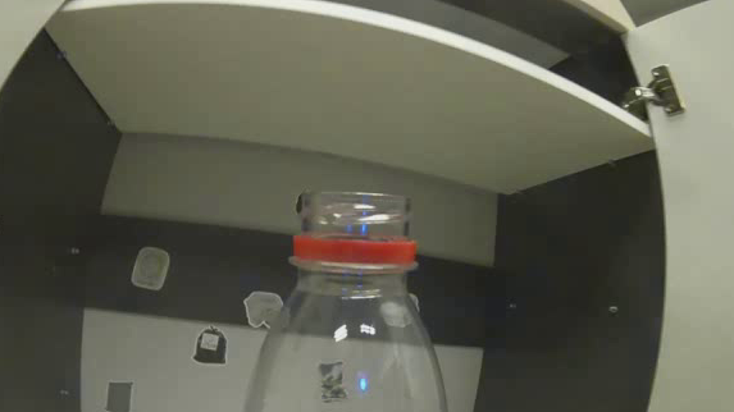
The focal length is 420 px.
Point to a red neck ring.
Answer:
[355,251]

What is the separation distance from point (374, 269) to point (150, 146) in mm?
438

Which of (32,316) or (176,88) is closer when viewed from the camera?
(32,316)

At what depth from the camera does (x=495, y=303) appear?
502 millimetres

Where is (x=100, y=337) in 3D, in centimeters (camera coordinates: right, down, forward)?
(-29.7, 14.6, 36.3)

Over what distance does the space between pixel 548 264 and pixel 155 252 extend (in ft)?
1.424

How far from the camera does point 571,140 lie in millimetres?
351

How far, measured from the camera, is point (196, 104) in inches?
14.60

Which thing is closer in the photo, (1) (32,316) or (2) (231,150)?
(1) (32,316)

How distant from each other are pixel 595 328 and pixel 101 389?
52.8cm

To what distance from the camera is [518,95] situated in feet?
0.998

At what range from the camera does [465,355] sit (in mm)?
485

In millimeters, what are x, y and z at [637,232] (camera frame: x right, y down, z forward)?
(238, 8, 308)

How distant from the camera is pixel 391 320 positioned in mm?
92

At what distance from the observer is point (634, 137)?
12.15 inches

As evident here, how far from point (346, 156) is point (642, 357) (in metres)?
0.394

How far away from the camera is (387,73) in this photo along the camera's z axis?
1.007 ft

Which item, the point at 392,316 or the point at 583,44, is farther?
the point at 583,44
